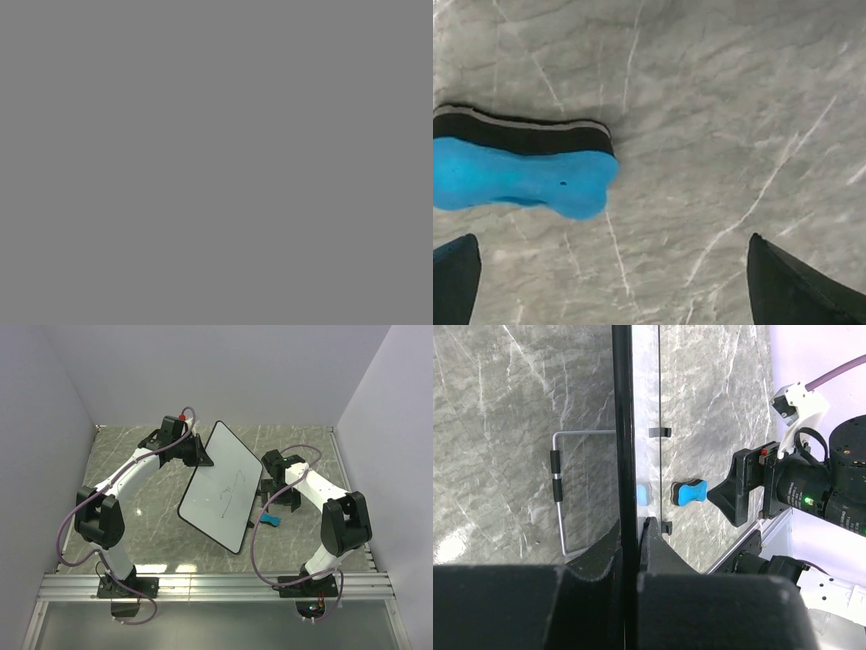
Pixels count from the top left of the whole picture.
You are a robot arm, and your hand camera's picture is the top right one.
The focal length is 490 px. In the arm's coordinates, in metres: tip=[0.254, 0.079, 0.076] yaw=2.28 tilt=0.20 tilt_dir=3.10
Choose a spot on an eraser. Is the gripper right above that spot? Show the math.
Eraser: pixel (519, 169)
Spot straight below the gripper: (597, 153)
Offset right in the image: about -0.029 m
Offset up in the image: about -0.002 m
Image right, in the arm's axes = (cos(yaw), sin(yaw)) = (cos(2.28), sin(2.28)) = (-0.651, 0.759)
Image up, in the arm's axes = (-sin(yaw), cos(yaw)) = (-0.759, -0.651)
Move = offset right * image right + offset up * image up = -0.029 * (-0.651, 0.759) + (-0.002) * (-0.759, -0.651) = (0.020, -0.021) m
Goal = tip + move = (0.254, 0.079) + (0.020, -0.021) = (0.274, 0.058) m
Distance to move = sqrt(0.020^2 + (-0.021)^2) = 0.029 m
Lined up (within 0.02 m)? 0.029 >= 0.02, so no
